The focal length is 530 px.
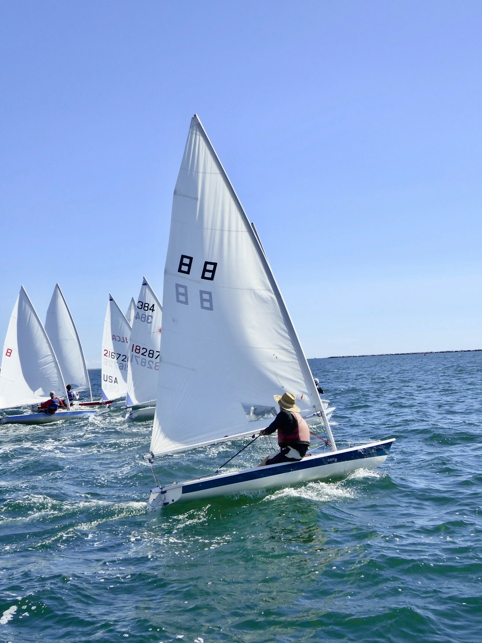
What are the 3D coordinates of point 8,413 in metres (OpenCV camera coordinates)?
(-15.48, 6.09, 35.59)

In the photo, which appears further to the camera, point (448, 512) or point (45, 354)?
point (45, 354)

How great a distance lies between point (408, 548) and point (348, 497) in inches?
97.7

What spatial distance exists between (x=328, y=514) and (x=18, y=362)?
22102 mm

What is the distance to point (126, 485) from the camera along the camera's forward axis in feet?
43.0

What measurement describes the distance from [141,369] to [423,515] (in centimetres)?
1775

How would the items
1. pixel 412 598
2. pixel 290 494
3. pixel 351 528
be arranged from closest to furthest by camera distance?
pixel 412 598, pixel 351 528, pixel 290 494

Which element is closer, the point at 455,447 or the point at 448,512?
the point at 448,512

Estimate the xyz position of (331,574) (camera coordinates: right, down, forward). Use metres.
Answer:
(1.26, 3.52, 7.45)

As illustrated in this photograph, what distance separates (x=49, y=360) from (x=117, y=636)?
23.2m

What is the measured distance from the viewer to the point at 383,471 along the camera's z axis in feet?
40.8

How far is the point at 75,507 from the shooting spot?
36.7 feet

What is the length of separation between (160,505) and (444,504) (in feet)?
18.0

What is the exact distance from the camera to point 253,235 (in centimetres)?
1081

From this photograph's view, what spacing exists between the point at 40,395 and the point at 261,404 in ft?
66.0

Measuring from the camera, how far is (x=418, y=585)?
7.02 metres

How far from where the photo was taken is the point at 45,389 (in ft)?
91.6

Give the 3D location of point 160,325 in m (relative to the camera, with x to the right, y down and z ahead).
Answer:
(-3.95, 0.19, 26.14)

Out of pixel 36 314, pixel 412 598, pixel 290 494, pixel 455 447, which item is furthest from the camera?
pixel 36 314

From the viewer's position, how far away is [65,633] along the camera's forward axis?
20.7 ft

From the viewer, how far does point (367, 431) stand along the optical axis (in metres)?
18.4

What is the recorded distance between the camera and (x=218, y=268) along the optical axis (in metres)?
10.9
